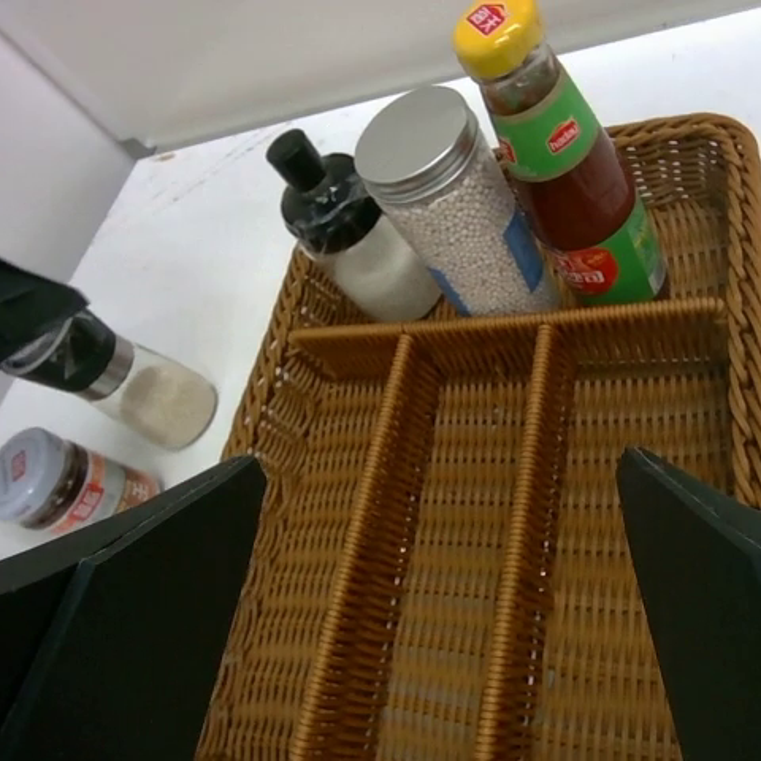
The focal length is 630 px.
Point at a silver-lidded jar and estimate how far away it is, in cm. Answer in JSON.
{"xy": [427, 165], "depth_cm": 26.1}
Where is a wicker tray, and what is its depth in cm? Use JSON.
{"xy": [441, 606], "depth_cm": 32.8}
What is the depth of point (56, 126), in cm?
73.7
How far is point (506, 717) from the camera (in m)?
0.251
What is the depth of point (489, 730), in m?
0.239
